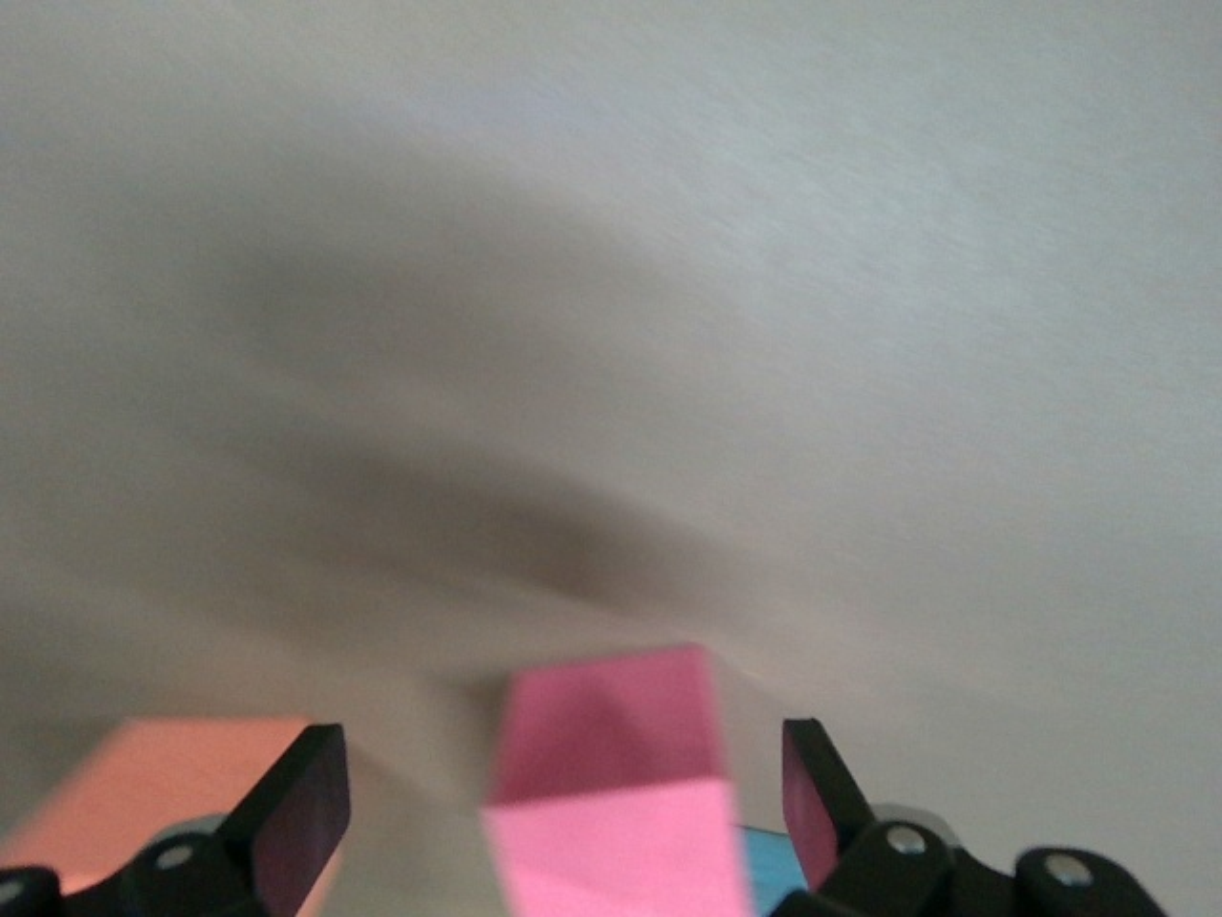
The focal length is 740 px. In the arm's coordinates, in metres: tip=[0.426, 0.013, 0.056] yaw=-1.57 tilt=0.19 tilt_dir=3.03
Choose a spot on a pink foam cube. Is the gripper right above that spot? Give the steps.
Pink foam cube: pixel (623, 782)
Where the gripper would land: (581, 599)
Error right in the image ≈ 0.012 m
Error up in the image ≈ -0.018 m
Image right, in the arm's axes = (cos(yaw), sin(yaw)) = (cos(-1.57), sin(-1.57)) = (0.001, -1.000)
Image up, in the arm's axes = (-sin(yaw), cos(yaw)) = (1.000, 0.001)
Move = error right × image right + error up × image up = 0.012 × (0.001, -1.000) + (-0.018) × (1.000, 0.001) = (-0.018, -0.012) m
Goal = tip + move = (0.426, 0.013) + (-0.018, -0.012) = (0.408, 0.001) m
Distance to move = √((-0.018)² + (-0.012)²) = 0.022 m
Lined up (within 0.02 m)? 0.022 ≥ 0.02, so no
